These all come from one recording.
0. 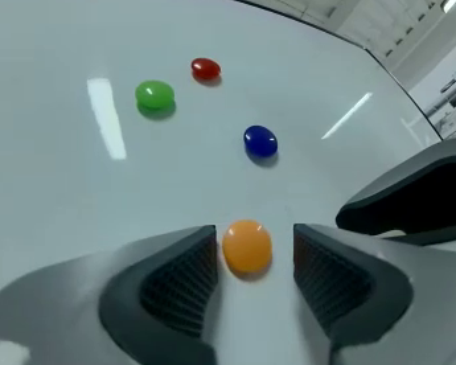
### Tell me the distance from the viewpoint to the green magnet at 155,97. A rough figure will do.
I'd estimate 5 inches.

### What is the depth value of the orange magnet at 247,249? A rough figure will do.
About 5 inches.

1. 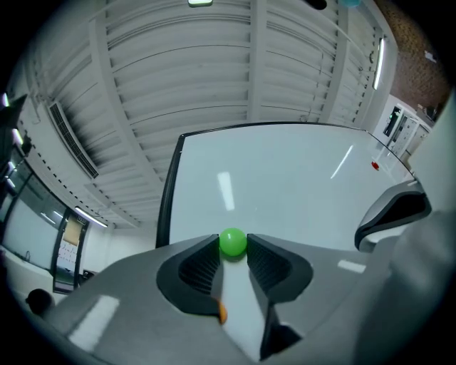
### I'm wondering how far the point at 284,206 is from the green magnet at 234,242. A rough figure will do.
My estimate is 3 inches.

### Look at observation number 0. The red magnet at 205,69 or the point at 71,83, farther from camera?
I think the red magnet at 205,69.

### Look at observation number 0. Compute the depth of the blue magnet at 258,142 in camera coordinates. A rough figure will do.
It's 6 inches away.

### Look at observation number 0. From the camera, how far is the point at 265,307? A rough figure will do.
It's 4 inches away.

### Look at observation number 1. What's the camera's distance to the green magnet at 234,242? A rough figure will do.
4 inches.

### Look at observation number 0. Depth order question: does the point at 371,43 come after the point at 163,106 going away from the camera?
Yes.

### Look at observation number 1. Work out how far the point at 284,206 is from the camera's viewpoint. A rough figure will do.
Roughly 5 inches.

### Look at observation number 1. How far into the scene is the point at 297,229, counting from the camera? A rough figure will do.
4 inches, roughly.

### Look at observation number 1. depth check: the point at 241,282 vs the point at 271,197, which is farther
The point at 271,197 is more distant.

